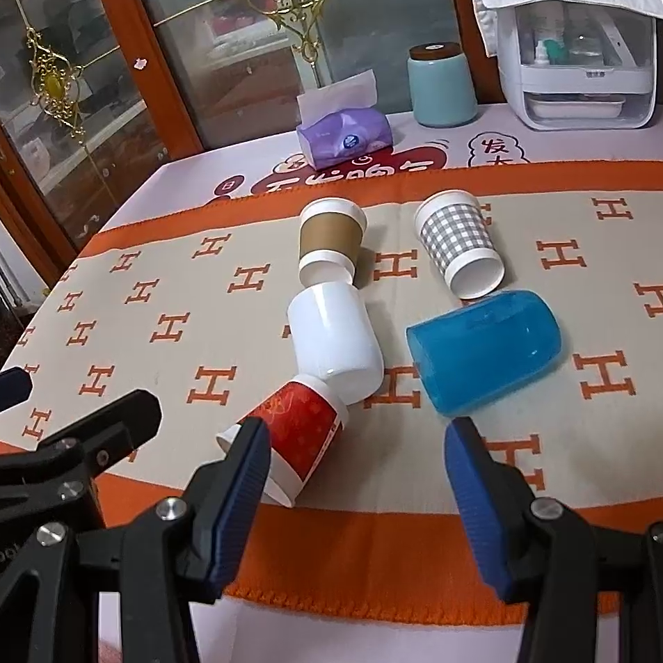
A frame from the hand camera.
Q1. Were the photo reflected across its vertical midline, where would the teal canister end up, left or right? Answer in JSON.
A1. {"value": "left"}

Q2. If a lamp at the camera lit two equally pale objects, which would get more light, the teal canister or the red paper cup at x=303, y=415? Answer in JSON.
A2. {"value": "the red paper cup"}

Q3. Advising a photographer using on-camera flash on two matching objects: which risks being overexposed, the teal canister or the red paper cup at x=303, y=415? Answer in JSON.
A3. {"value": "the red paper cup"}

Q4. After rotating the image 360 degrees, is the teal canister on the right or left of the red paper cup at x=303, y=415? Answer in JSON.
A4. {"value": "right"}

